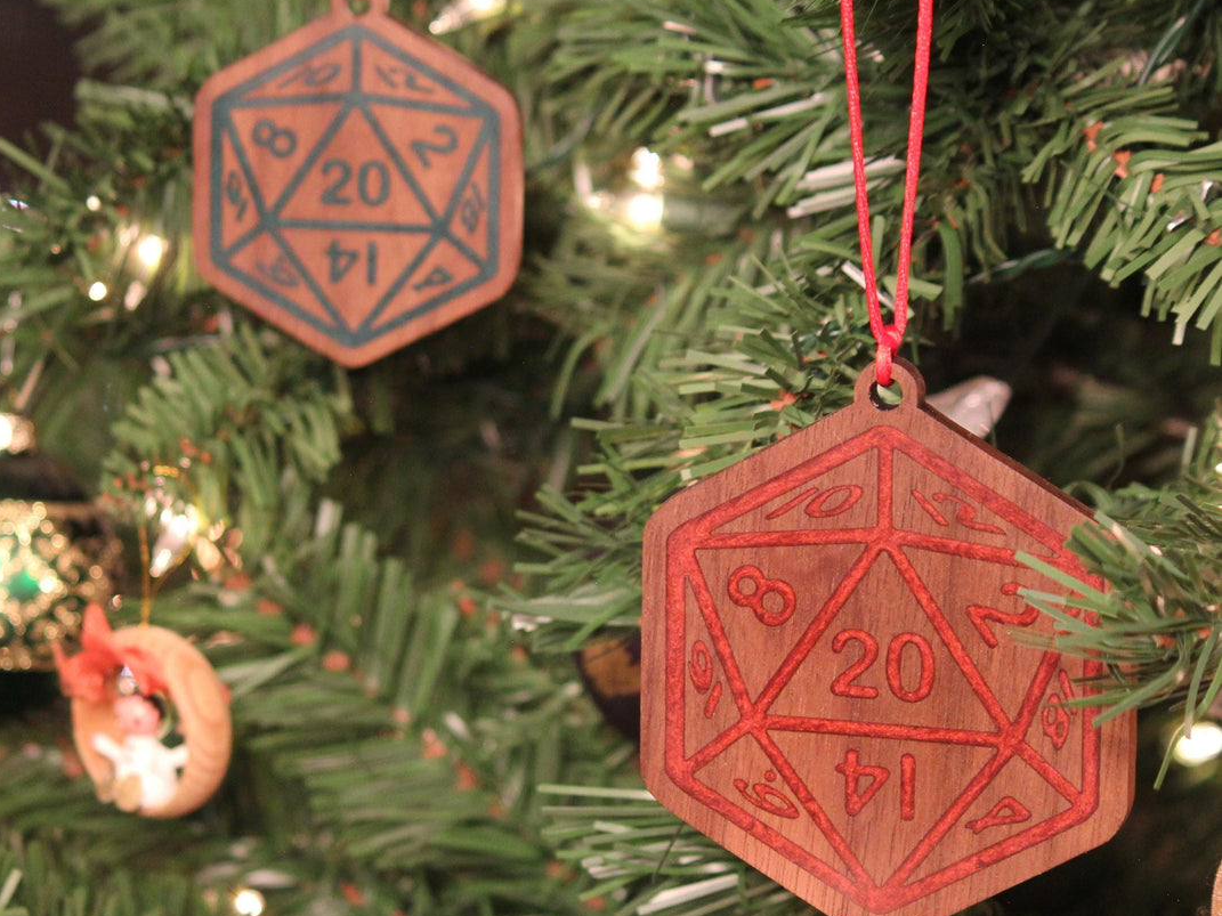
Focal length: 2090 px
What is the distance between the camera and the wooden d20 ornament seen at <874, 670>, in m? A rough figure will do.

0.36 metres

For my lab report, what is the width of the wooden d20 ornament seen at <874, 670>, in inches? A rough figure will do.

3 inches

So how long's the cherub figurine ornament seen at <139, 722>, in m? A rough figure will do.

0.05 metres

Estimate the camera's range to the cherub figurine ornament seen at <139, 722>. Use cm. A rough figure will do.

45 centimetres

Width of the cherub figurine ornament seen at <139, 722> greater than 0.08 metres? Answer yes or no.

no

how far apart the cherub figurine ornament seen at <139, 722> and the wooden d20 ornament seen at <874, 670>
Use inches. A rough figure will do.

7 inches

